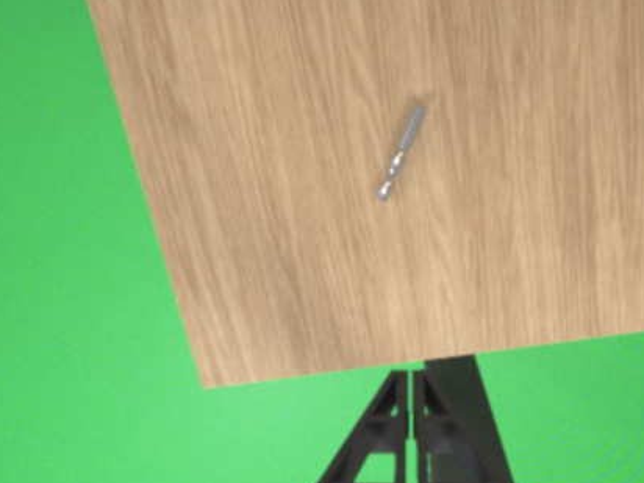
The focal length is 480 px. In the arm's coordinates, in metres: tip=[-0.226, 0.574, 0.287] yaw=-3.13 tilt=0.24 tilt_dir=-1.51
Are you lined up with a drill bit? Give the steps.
Drill bit: at (404, 147)
Where the gripper would land: (411, 223)
Error right in the picture: about -0.006 m
Error up in the picture: about 0.060 m
Picture right, in the arm's axes = (cos(yaw), sin(yaw)) = (cos(-3.13), sin(-3.13)) = (-1.000, -0.012)
Picture up, in the arm's axes = (-sin(yaw), cos(yaw)) = (0.012, -1.000)
Move = error right * picture right + error up * picture up = -0.006 * (-1.000, -0.012) + 0.060 * (0.012, -1.000) = (0.007, -0.060) m
Goal = tip + move = (-0.226, 0.574) + (0.007, -0.060) = (-0.219, 0.514) m
Distance to move = sqrt(0.007^2 + (-0.060)^2) = 0.060 m
Lined up (within 0.02 m)? 0.060 >= 0.02, so no
